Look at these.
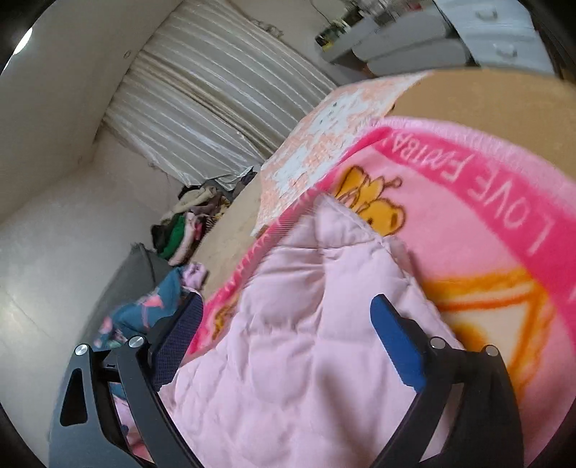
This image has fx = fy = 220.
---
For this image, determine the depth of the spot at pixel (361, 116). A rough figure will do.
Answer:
0.6m
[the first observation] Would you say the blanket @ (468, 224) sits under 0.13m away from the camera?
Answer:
no
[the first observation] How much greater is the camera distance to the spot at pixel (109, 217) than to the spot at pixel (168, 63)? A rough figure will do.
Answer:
0.3m
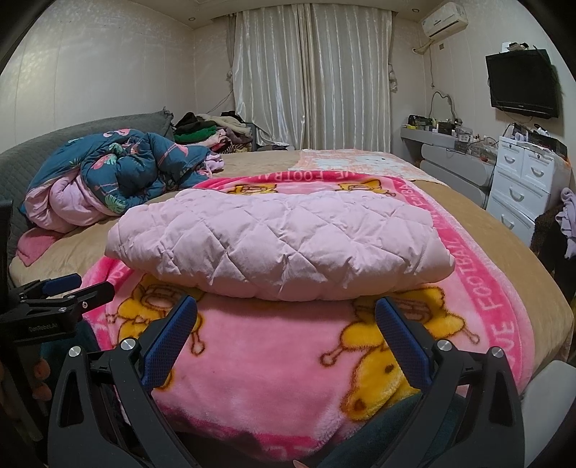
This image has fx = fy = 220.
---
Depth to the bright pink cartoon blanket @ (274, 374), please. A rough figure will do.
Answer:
0.2m
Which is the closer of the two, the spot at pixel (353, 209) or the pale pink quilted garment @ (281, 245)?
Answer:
the pale pink quilted garment @ (281, 245)
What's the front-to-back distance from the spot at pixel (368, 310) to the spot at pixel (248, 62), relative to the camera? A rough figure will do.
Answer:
2.0m
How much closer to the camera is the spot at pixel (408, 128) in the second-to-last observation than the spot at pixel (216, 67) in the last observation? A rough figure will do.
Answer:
2.1m
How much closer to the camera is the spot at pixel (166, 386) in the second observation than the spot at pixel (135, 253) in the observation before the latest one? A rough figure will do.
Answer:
1.7m
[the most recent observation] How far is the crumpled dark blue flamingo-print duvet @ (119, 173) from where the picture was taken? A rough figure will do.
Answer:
0.8m
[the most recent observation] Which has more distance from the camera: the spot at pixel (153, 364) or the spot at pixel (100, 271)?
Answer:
the spot at pixel (100, 271)
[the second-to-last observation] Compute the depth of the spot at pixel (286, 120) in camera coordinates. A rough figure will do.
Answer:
2.3m
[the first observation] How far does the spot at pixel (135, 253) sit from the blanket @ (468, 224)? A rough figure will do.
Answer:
2.5m
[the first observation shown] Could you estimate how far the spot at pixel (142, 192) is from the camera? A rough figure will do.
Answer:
2.6m
